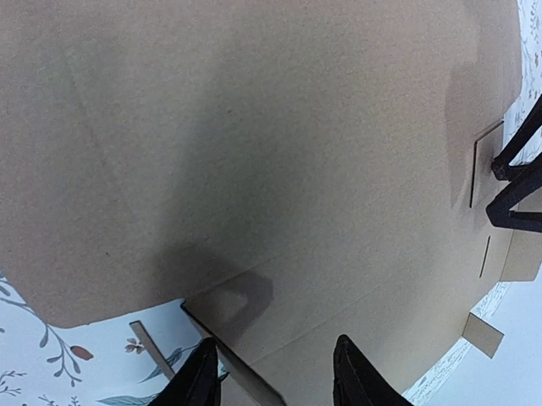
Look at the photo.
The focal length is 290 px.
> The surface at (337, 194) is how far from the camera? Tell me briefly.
Somewhere near 119 millimeters.
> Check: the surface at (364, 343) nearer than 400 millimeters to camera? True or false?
True
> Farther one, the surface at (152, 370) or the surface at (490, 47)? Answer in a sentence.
That would be the surface at (490, 47).
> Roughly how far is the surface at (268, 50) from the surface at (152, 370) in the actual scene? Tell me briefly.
roughly 141 millimeters
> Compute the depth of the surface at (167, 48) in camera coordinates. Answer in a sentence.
It's 72 millimeters away.
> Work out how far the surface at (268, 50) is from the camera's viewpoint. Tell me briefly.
Roughly 85 millimeters from the viewpoint.
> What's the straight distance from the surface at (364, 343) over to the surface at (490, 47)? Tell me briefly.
Around 230 millimeters.
